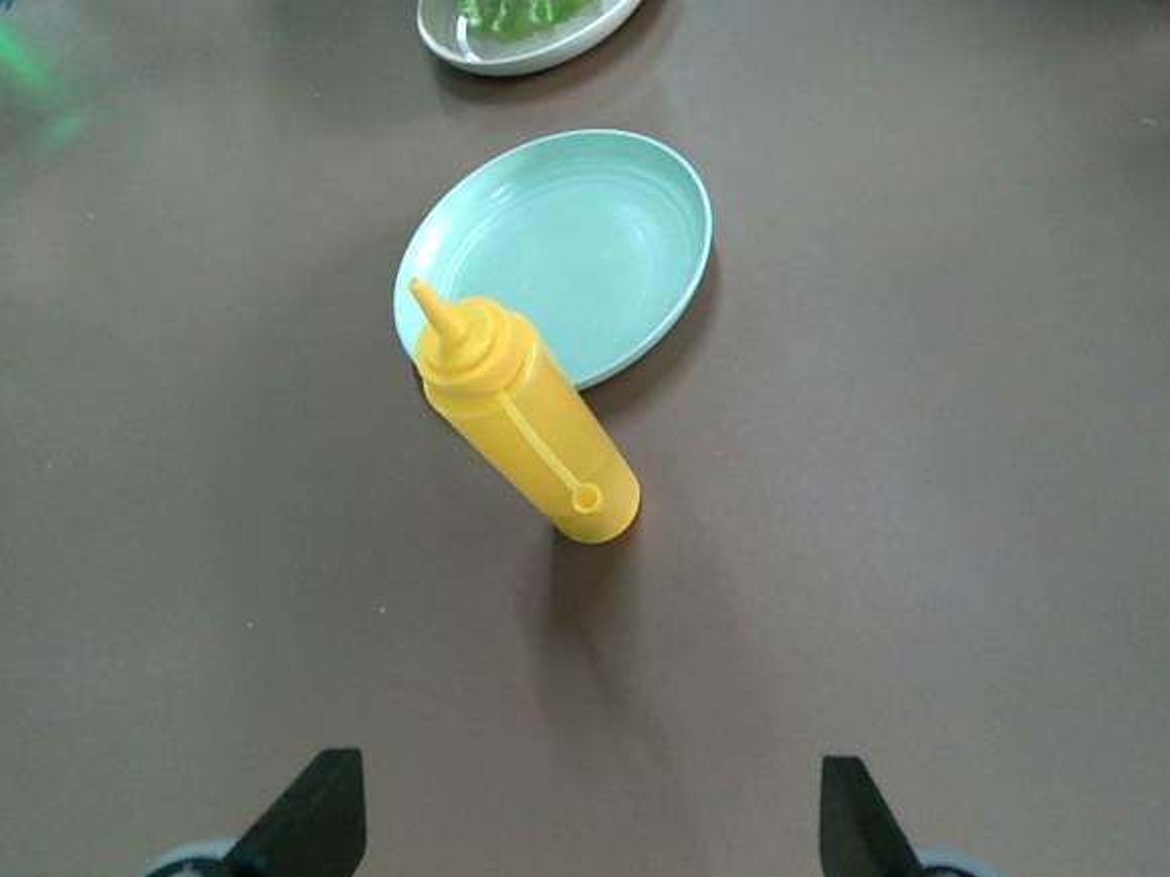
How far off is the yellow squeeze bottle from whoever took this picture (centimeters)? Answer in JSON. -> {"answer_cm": 26.8}
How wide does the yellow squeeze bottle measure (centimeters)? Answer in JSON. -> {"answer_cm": 4.4}
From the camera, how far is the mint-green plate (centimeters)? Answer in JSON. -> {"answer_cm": 48.4}
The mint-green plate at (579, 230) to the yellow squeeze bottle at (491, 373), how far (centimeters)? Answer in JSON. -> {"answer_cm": 24.8}
